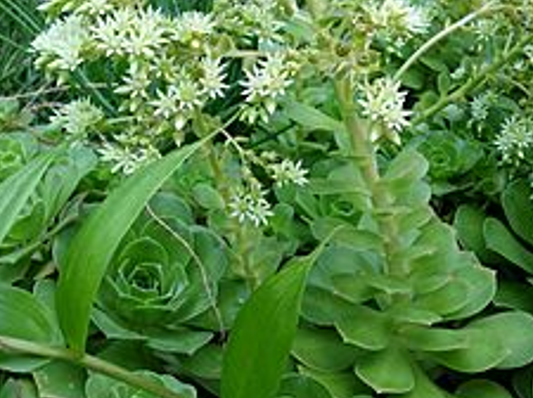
Q: Does the leaf rosette at (164,280) stretch wider than 0.1 m? (yes/no)
A: no
Q: Identify whichever of the leaf rosette at (164,280) and the fleshy green leaf at (105,242) lies farther from the camera. Use a full sentence.
A: When the leaf rosette at (164,280) and the fleshy green leaf at (105,242) are compared by camera distance, the farther is the leaf rosette.
Q: I'm wondering how far the leaf rosette at (164,280) is from the fleshy green leaf at (105,242). Use a full sentence.
A: The leaf rosette at (164,280) lies at a distance from the fleshy green leaf at (105,242) of about 0.134 m.
